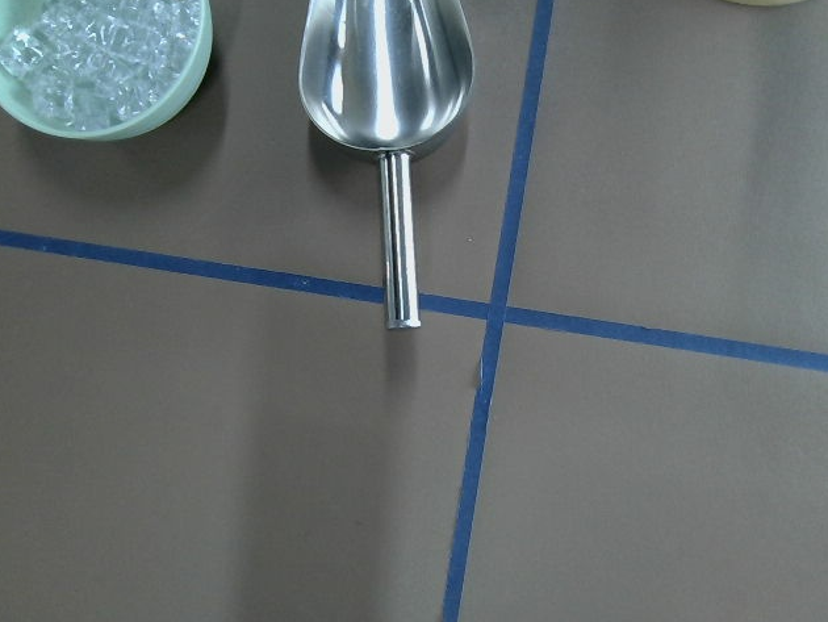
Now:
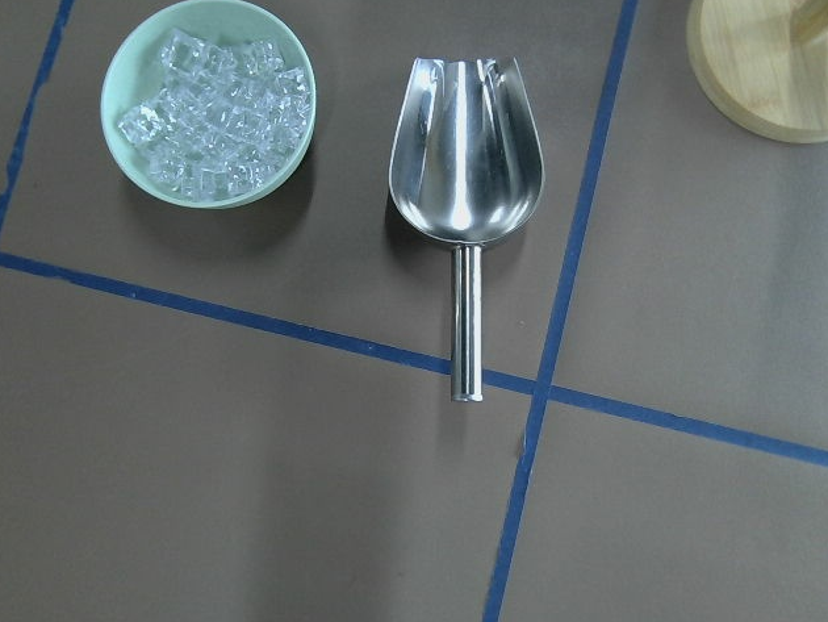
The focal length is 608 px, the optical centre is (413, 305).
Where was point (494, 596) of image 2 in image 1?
[460, 538]
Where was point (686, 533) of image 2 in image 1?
[666, 455]
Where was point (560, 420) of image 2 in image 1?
[519, 344]
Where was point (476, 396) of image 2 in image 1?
[412, 321]
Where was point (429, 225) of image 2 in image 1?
[347, 134]
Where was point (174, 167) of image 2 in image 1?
[60, 97]
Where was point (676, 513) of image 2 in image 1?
[653, 435]
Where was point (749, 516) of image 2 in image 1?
[735, 431]
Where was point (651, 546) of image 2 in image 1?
[627, 472]
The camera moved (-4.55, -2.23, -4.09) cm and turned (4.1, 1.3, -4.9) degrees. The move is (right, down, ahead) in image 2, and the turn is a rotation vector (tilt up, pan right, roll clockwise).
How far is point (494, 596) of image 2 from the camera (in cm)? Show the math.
Same point in image 1: (460, 538)
Lens distortion: small
Corrected for the turn = (460, 538) rotated by (-4.1, -1.3, 4.9) degrees = (425, 592)
Disparity in x = 425 - 494 = -69 px
Pixels from centre = 425 - 413 = 12 px
Depth = (focal length * move right - pixels from centre * move ahead) / disparity = (608 * (-4.55) - 12 * (-4.09)) / (-69) = (-2766.4 - (-49.08)) / (-69) = -2717.32 / (-69) = 39.4 cm
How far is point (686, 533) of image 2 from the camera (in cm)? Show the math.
Same point in image 1: (666, 455)
Lens distortion: small
Corrected for the turn = (666, 455) rotated by (-4.1, -1.3, 4.9) degrees = (640, 521)
Disparity in x = 640 - 686 = -46 px
Pixels from centre = 640 - 413 = 227 px
Depth = (focal length * move right - pixels from centre * move ahead) / disparity = (608 * (-4.55) - 227 * (-4.09)) / (-46) = (-2766.4 - (-928.43)) / (-46) = -1837.97 / (-46) = 40.0 cm
